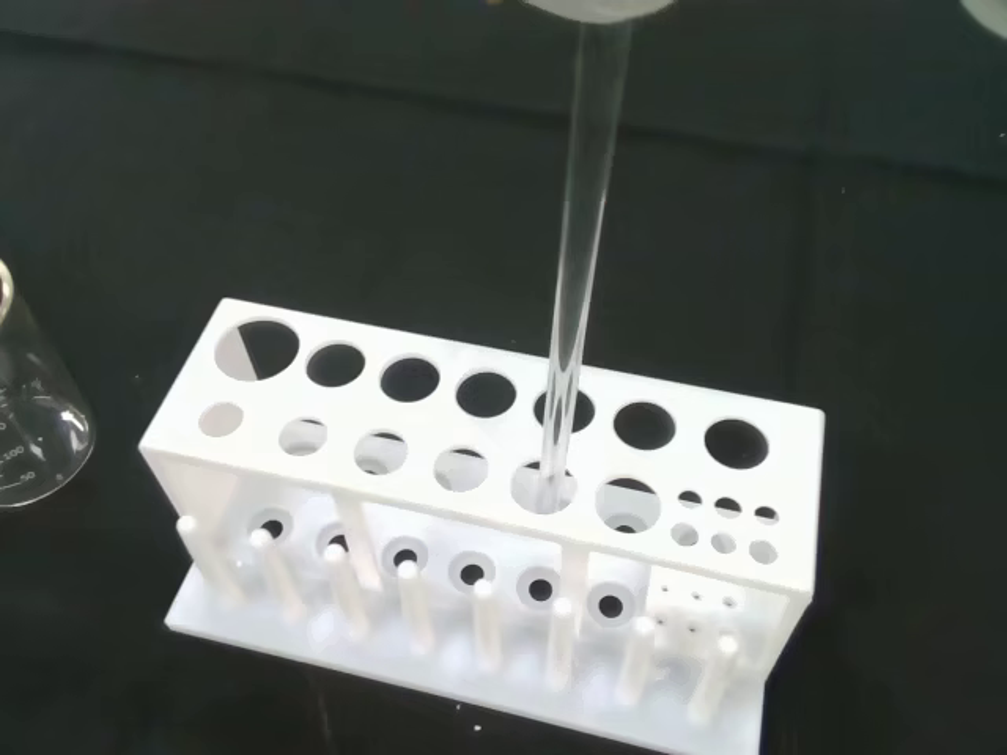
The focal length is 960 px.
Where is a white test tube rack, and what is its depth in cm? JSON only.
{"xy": [711, 551], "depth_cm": 31.0}
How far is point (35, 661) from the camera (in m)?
0.383
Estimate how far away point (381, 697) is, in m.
0.373
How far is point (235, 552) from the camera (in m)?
0.402
